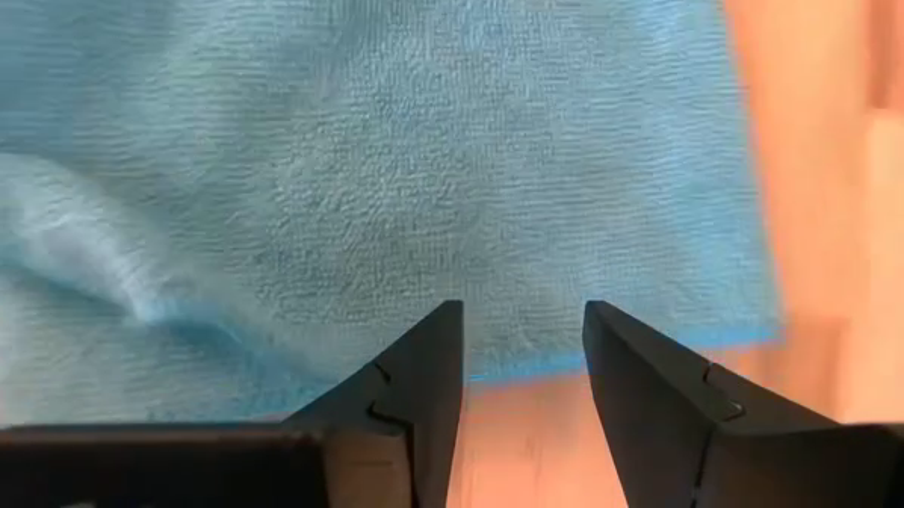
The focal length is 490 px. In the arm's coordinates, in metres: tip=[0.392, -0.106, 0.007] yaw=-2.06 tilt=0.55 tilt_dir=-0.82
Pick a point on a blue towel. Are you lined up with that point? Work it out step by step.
Blue towel: at (324, 145)
Spot straight below the gripper: (512, 325)
Error right in the picture ≈ -0.049 m
Error up in the picture ≈ 0.045 m
Picture right, in the arm's axes = (cos(yaw), sin(yaw)) = (cos(-2.06), sin(-2.06)) = (-0.470, -0.883)
Picture up, in the arm's axes = (-sin(yaw), cos(yaw)) = (0.883, -0.470)
Move = error right · picture right + error up · picture up = -0.049 · (-0.470, -0.883) + 0.045 · (0.883, -0.470) = (0.063, 0.022) m
Goal = tip + move = (0.392, -0.106) + (0.063, 0.022) = (0.455, -0.084) m
Length of the move = √(0.063² + 0.022²) = 0.067 m
Lined up (within 0.02 m)? 0.067 ≥ 0.02, so no
